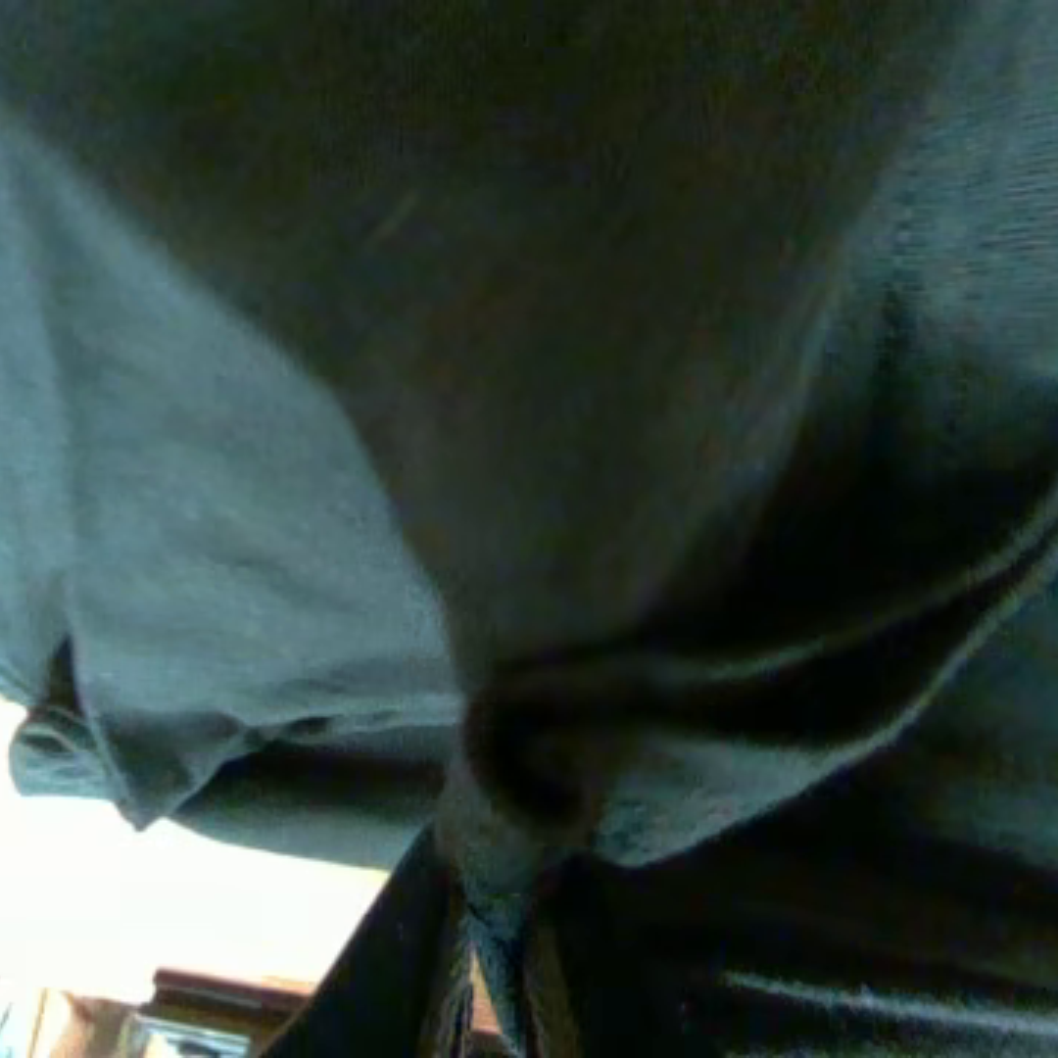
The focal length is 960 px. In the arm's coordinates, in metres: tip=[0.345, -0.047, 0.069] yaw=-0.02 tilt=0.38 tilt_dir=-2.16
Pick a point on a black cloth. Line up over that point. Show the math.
Black cloth: pixel (662, 307)
Spot straight below the gripper: (597, 427)
Error right in the image ≈ 0.007 m
Error up in the image ≈ 0.025 m
Image right, in the arm's axes = (cos(yaw), sin(yaw)) = (cos(-0.02), sin(-0.02)) = (1.000, -0.020)
Image up, in the arm's axes = (-sin(yaw), cos(yaw)) = (0.020, 1.000)
Move = error right × image right + error up × image up = 0.007 × (1.000, -0.020) + 0.025 × (0.020, 1.000) = (0.007, 0.025) m
Goal = tip + move = (0.345, -0.047) + (0.007, 0.025) = (0.352, -0.022) m
Distance to move = √(0.007² + 0.025²) = 0.026 m
Lined up before moving (within 0.02 m)? 0.026 ≥ 0.02, so no
